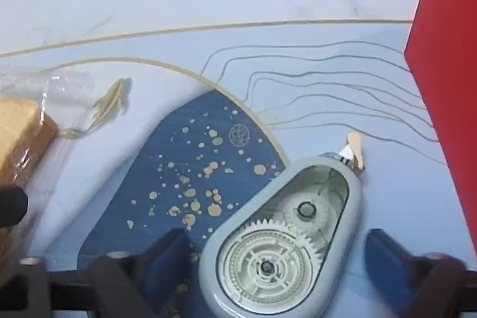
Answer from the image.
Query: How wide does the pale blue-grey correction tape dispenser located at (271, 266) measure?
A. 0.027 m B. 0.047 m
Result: B.
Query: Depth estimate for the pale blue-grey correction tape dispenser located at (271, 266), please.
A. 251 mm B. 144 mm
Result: B.
